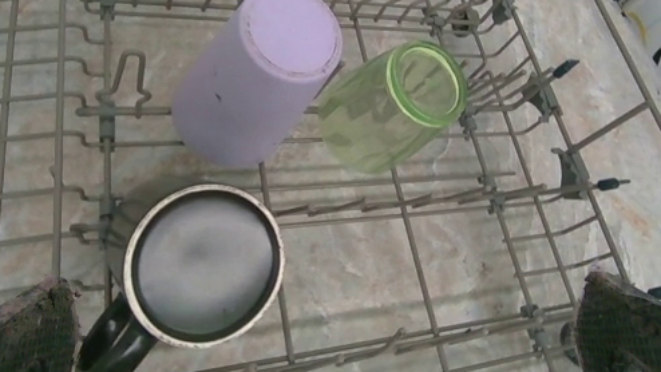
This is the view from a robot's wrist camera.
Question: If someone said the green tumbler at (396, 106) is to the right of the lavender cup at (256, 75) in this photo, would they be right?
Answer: Yes.

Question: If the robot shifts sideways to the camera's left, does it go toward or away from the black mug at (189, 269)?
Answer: Toward.

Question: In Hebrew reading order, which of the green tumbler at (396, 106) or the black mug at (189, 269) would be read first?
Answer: The green tumbler.

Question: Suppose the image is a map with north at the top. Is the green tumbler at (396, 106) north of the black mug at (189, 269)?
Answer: Yes.

